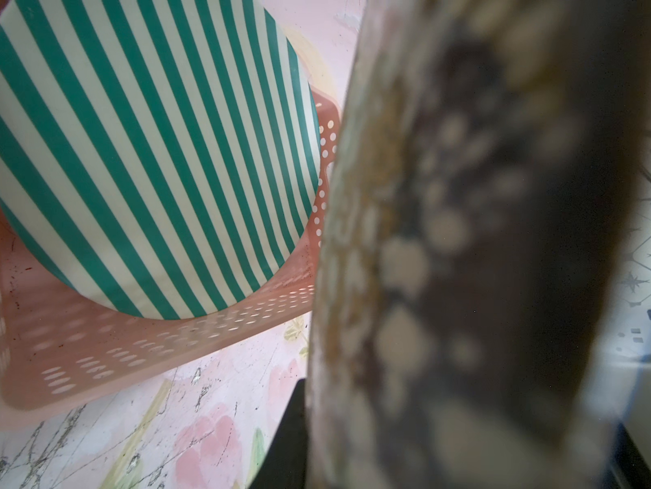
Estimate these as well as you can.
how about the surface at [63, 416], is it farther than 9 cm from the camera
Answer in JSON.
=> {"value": true}
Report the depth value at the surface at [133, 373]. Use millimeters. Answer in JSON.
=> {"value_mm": 146}
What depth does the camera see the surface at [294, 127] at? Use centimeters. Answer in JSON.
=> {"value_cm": 28.8}
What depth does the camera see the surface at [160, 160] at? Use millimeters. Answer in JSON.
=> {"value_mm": 199}
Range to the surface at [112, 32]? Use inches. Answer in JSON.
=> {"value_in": 6.5}
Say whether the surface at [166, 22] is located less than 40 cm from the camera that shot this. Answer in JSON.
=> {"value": true}
